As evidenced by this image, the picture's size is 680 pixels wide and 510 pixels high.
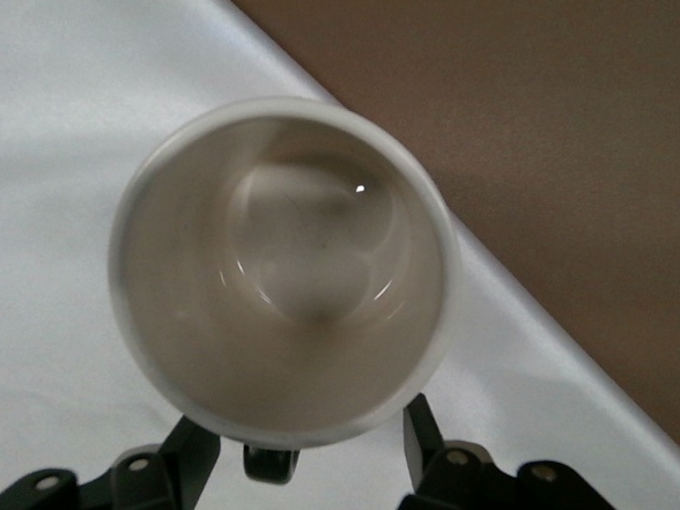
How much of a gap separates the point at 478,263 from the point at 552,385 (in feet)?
0.236

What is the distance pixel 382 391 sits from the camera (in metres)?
0.128

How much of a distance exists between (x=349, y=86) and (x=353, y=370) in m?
0.127

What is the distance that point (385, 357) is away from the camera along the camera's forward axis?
145mm

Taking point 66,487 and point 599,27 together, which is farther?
point 599,27

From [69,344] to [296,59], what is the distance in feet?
0.600

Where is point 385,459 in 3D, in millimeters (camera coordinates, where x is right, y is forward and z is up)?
(24, 233, -106)

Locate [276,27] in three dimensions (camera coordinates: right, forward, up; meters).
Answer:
(-0.029, 0.202, 0.104)

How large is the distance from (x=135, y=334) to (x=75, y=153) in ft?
0.459

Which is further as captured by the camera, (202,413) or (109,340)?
(109,340)

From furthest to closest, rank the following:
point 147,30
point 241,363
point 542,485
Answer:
point 147,30 → point 241,363 → point 542,485

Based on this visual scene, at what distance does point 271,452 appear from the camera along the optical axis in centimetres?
16.8

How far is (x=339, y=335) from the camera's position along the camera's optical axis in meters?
0.180

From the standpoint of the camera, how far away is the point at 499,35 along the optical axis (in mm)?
195

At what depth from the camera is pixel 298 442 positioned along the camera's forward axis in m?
0.119

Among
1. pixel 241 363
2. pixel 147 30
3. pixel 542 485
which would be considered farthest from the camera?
pixel 147 30

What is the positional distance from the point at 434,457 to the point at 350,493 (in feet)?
0.473

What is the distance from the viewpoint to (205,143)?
0.412 feet

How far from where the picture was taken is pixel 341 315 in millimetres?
192

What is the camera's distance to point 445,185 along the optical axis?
20.6 centimetres

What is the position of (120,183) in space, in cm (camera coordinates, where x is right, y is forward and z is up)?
(-10.6, 21.6, 3.5)

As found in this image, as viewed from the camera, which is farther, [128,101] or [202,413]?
[128,101]

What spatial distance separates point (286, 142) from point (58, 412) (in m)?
0.194
